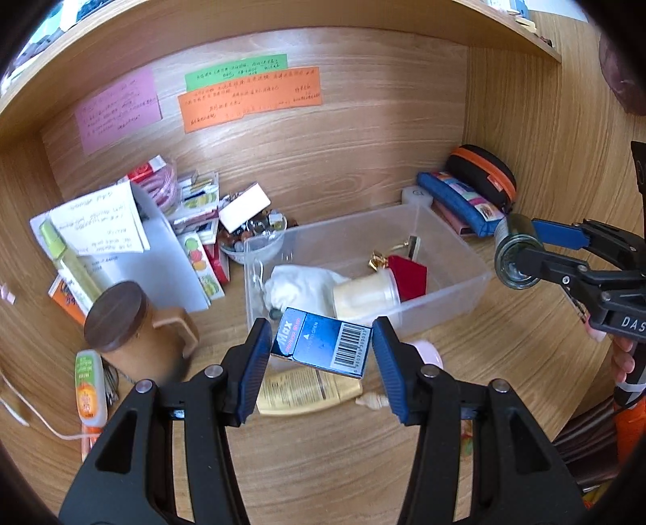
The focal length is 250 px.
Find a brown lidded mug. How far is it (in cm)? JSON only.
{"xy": [129, 323], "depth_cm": 16.6}
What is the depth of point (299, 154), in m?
0.368
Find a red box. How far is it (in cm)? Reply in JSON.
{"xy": [410, 275], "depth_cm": 31.9}
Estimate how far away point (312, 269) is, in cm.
30.6
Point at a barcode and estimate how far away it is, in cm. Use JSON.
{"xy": [349, 347], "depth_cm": 11.4}
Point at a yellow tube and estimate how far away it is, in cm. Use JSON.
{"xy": [307, 390], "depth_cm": 20.9}
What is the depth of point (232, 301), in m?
0.330
